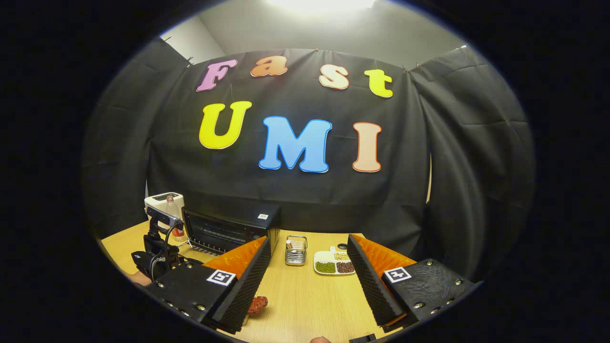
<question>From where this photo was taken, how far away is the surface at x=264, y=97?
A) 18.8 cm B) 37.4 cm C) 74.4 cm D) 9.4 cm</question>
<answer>C</answer>
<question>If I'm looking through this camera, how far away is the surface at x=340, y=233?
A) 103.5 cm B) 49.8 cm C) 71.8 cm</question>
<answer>C</answer>
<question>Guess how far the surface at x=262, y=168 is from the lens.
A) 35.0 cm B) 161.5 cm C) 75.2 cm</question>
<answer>C</answer>
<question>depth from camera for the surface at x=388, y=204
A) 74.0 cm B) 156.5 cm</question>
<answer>A</answer>
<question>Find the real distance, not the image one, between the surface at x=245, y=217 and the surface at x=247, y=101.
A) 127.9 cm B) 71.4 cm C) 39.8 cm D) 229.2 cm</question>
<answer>B</answer>
